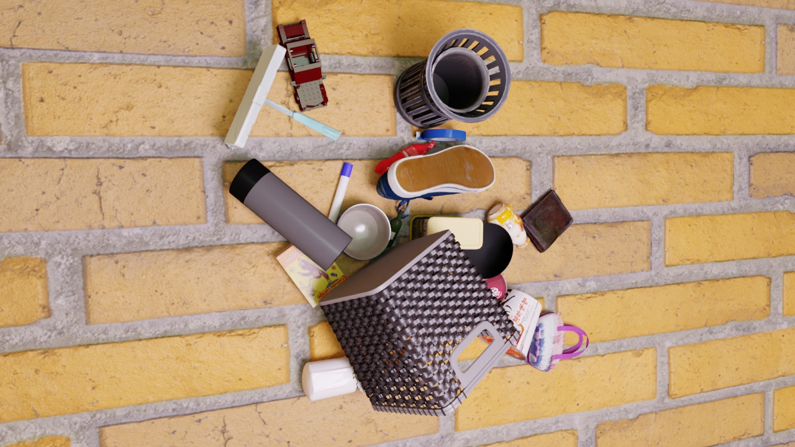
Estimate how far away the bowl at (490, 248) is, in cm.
125.6
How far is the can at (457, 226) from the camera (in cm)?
120.5
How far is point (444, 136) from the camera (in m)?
1.189
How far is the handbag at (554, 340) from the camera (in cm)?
133.6
